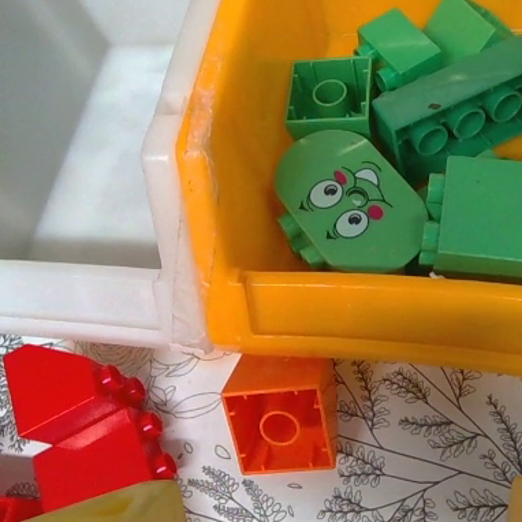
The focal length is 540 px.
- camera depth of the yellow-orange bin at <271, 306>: 16 cm
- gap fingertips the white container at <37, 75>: 23 cm
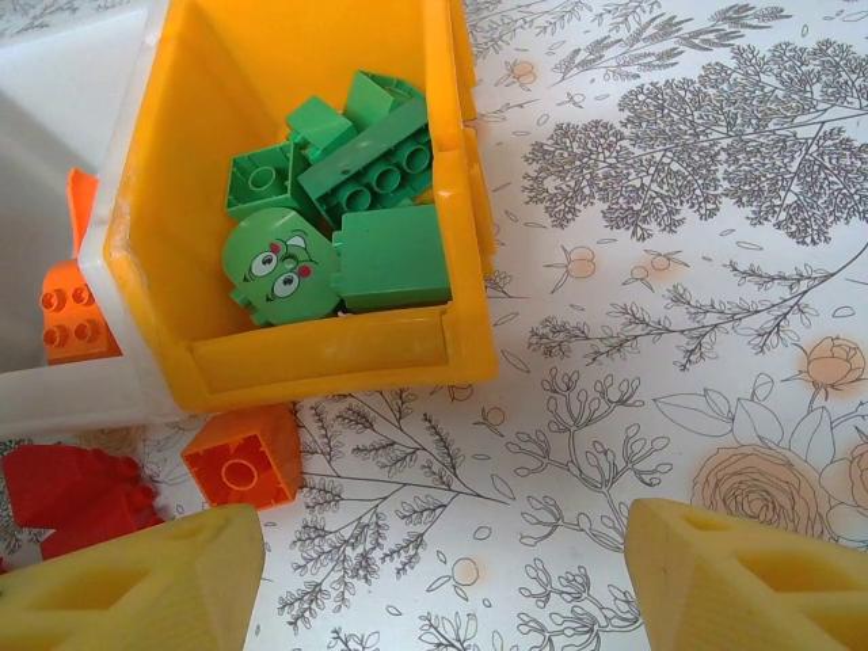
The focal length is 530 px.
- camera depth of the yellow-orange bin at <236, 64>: 24 cm
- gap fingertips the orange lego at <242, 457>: 12 cm
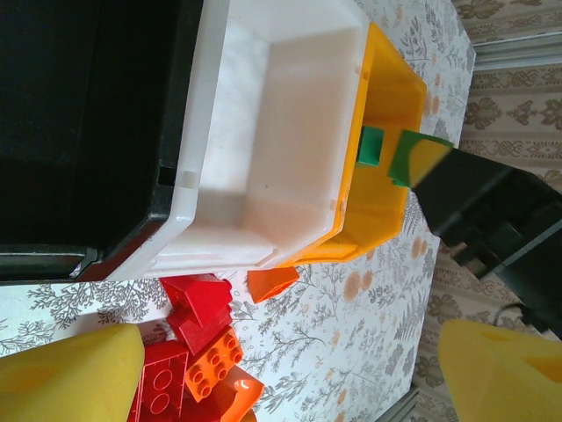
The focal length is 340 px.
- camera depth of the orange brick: 25 cm
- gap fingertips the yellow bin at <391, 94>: 28 cm
